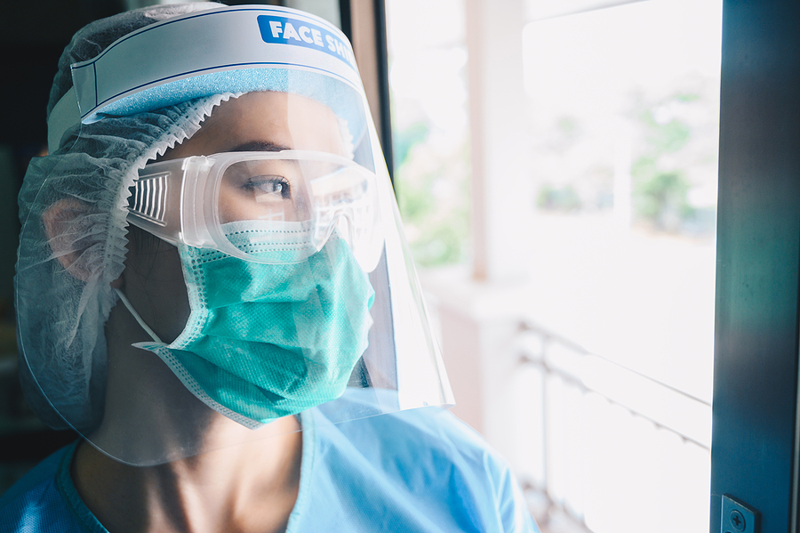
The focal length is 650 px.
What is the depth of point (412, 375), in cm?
36.1
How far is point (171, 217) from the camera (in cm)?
34.7
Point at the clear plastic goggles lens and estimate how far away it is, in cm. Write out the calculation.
Position in the image: (260, 204)
Endpoints: (131, 198), (376, 209)
Apparent span = √((376 - 131)² + (209 - 198)²) = 245 px
Physical span ≈ 13.3 cm
Distance = focal length · physical span / apparent span = 650 · 13.3 / 245 = 35.3 cm
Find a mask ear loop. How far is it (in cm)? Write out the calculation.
Position in the image: (137, 316)
Endpoints: (115, 288), (160, 343)
Apparent span = √((160 - 115)² + (343 - 288)²) = 71 px
Physical span ≈ 4.2 cm
Distance = focal length · physical span / apparent span = 650 · 4.2 / 71 = 38.5 cm
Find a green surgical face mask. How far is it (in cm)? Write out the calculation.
Position in the image: (270, 330)
Endpoints: (137, 346), (373, 298)
Apparent span = √((373 - 137)² + (346 - 298)²) = 241 px
Physical span ≈ 13.4 cm
Distance = focal length · physical span / apparent span = 650 · 13.4 / 241 = 36.1 cm
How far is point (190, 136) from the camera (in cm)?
35.8
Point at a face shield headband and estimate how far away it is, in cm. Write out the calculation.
Position in the image: (213, 67)
Endpoints: (56, 104), (352, 51)
Apparent span = √((352 - 56)² + (104 - 51)²) = 301 px
Physical span ≈ 16.3 cm
Distance = focal length · physical span / apparent span = 650 · 16.3 / 301 = 35.2 cm
